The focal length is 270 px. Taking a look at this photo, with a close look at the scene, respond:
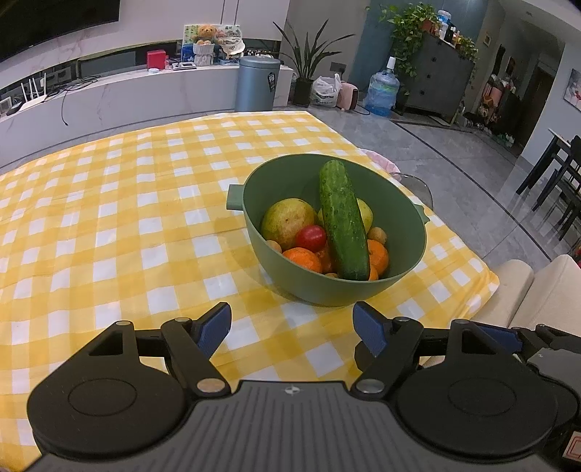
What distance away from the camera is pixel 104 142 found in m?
0.424

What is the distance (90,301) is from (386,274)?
31.7 cm

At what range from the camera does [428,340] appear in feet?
0.269

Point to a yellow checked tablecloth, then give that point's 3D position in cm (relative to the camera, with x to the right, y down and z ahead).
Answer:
[109, 218], at (-23.8, -3.2, 29.8)

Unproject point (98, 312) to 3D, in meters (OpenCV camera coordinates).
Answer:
(-0.190, 0.069, 0.212)

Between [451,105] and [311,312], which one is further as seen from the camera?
[451,105]

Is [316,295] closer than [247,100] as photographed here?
Yes

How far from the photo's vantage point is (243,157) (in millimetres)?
443

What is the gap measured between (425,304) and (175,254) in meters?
0.295

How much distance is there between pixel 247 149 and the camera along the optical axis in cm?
46.6

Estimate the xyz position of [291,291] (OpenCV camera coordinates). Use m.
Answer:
(0.001, 0.045, 0.250)

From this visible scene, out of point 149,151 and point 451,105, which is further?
point 451,105

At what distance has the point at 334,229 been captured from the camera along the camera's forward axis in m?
0.244

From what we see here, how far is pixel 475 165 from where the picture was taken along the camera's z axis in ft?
6.482

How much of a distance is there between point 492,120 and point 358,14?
142.94 inches

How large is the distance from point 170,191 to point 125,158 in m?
0.145

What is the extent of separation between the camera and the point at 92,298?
0.219 metres

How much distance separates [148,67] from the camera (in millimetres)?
1268
